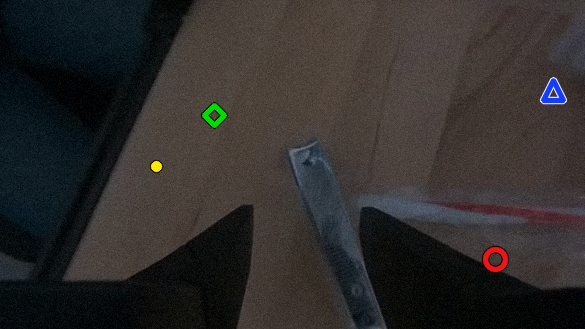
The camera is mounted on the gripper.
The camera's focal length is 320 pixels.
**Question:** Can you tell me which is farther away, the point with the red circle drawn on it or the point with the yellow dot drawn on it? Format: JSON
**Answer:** {"result": "point with the yellow dot drawn on it"}

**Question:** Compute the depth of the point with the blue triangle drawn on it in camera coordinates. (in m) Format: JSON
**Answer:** {"result_m": 0.136}

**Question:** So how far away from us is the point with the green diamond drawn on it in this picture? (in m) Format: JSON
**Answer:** {"result_m": 0.161}

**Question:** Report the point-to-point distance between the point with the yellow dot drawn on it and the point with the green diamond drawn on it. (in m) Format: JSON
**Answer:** {"result_m": 0.039}

